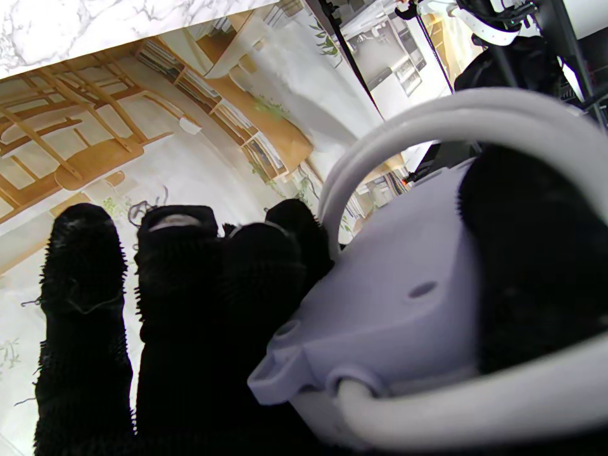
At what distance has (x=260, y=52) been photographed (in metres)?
1.10

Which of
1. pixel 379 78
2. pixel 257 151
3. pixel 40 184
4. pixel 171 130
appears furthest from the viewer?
pixel 379 78

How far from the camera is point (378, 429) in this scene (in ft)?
0.20

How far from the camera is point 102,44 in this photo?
41.7 centimetres

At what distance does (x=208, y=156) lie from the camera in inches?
29.92

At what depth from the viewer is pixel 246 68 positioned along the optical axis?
1075 millimetres

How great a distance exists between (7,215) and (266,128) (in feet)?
2.06

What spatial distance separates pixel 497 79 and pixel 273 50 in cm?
65.3

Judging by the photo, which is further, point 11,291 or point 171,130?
point 171,130

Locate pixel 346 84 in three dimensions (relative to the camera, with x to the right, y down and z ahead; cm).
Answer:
(14.2, -49.4, 122.3)

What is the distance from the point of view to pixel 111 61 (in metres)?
0.76

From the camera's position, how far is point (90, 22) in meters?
0.36

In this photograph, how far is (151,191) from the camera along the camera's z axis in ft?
2.08

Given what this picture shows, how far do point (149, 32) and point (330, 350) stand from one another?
1.845 feet

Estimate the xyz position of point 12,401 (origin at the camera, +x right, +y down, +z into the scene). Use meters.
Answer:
(-0.375, 0.224, 0.399)

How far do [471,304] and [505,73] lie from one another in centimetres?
91.3

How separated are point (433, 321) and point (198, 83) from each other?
3.141ft

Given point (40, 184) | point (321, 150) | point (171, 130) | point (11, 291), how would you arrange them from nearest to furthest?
1. point (11, 291)
2. point (40, 184)
3. point (171, 130)
4. point (321, 150)

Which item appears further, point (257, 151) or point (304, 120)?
point (304, 120)

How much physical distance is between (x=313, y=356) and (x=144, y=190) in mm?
638

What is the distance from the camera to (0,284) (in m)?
0.43

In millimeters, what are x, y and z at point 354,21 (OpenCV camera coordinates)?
(324, -1347, 2324)

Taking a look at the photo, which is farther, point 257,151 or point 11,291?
point 257,151
